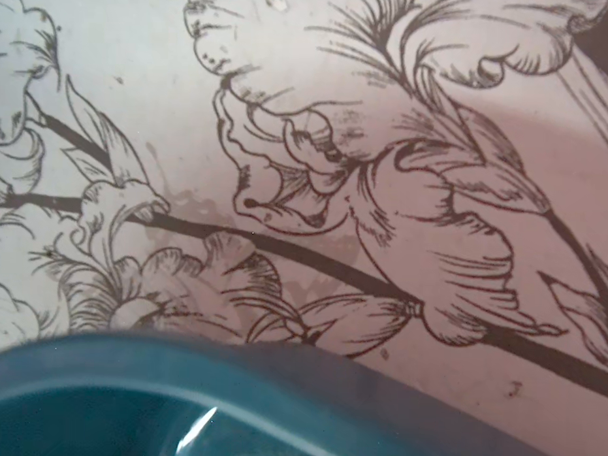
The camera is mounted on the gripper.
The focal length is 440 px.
Please give distance of the surface at column 251, row 315 from the surface at column 489, row 196. Use a full sentence.

Taking depth into account, the surface at column 251, row 315 and the surface at column 489, row 196 are 2.7 inches apart.

What's the depth to the surface at column 489, row 196? Use a full sentence.

The surface at column 489, row 196 sits 4.1 inches from the camera.

the surface at column 64, row 172 vs the surface at column 585, row 24, which is further away
Use a full sentence.

Out of the surface at column 64, row 172 and the surface at column 585, row 24, the one further from the camera is the surface at column 64, row 172.

Find the distance between the surface at column 344, row 114 and the camera. Use a full sentence.

The camera sees the surface at column 344, row 114 at a depth of 4.6 inches.

I'd like the distance from the camera to the surface at column 525, row 102. Use a full sentence.

Measured from the camera, the surface at column 525, row 102 is 4.0 inches away.

